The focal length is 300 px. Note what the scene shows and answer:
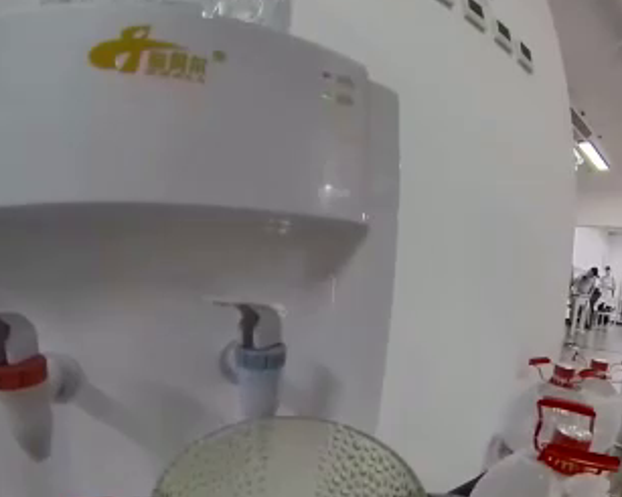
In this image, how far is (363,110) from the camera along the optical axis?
18.9 centimetres

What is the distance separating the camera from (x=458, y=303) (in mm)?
660

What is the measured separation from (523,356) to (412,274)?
59.7cm

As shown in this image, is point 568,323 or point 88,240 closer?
point 88,240

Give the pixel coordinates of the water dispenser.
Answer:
(146, 126)

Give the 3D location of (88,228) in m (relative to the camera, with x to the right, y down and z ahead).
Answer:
(-0.109, -0.016, 0.134)

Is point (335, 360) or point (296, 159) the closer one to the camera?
point (296, 159)

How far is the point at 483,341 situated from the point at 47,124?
868 mm

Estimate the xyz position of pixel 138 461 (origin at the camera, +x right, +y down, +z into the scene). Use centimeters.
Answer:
(-10.8, 12.5, 13.9)

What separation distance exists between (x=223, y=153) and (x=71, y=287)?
0.345 feet

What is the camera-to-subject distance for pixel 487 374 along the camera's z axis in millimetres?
727

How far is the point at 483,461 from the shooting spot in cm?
74.8

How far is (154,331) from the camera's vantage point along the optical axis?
0.15 metres

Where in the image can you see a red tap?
(17, 382)

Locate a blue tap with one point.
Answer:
[256, 362]

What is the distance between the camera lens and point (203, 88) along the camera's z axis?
14.4 centimetres

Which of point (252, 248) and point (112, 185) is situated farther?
point (252, 248)

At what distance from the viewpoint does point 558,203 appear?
0.96 meters

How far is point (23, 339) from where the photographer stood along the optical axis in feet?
0.36

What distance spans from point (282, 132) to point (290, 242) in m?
0.06
